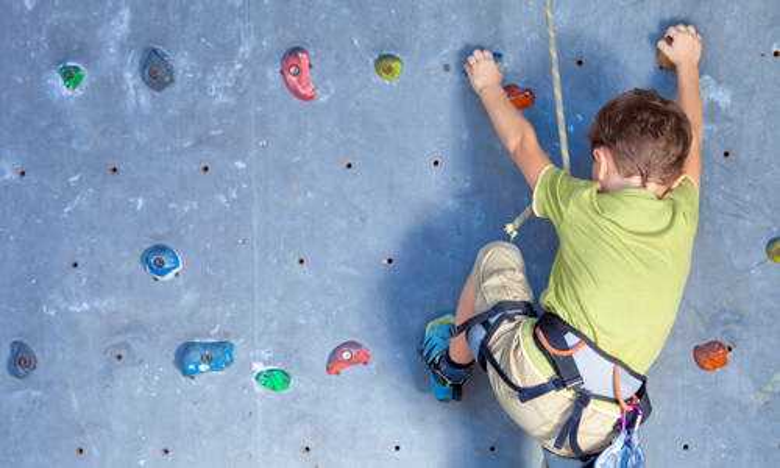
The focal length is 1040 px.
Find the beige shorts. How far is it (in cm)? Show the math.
Pixel: (517, 364)
Endpoints: (479, 251), (573, 456)
Size in the image = √((573 − 479)² + (456 − 251)²) = 226 px
Actual size ≈ 37.4 cm
Distance = focal length × actual size / size in the image = 1040 × 37.4 / 226 = 172.1 cm
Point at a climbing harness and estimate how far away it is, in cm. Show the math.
Pixel: (567, 367)
Endpoints: (473, 317), (648, 415)
Size in the image = √((648 − 473)² + (415 − 317)²) = 201 px
Actual size ≈ 32.5 cm
Distance = focal length × actual size / size in the image = 1040 × 32.5 / 201 = 168.2 cm
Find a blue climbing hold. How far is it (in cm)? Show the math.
Pixel: (206, 358)
Endpoints: (183, 362), (231, 351)
Size in the image = √((231 − 183)² + (362 − 351)²) = 49 px
Actual size ≈ 9.5 cm
Distance = focal length × actual size / size in the image = 1040 × 9.5 / 49 = 201.6 cm
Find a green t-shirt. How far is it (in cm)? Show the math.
Pixel: (618, 261)
Endpoints: (596, 183), (646, 370)
Size in the image = √((646 − 596)² + (370 − 183)²) = 194 px
Actual size ≈ 31.1 cm
Distance = focal length × actual size / size in the image = 1040 × 31.1 / 194 = 166.7 cm
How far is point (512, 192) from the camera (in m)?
1.99
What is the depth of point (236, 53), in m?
1.99
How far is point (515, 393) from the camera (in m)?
1.73
